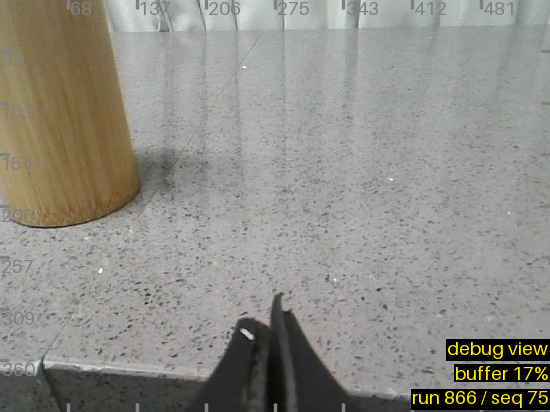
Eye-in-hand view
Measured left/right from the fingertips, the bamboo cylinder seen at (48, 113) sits 10.9 centimeters to the left.
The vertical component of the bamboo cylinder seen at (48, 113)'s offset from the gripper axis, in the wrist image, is 3.7 centimeters up.
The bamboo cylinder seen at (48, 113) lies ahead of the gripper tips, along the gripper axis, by 14.5 centimeters.
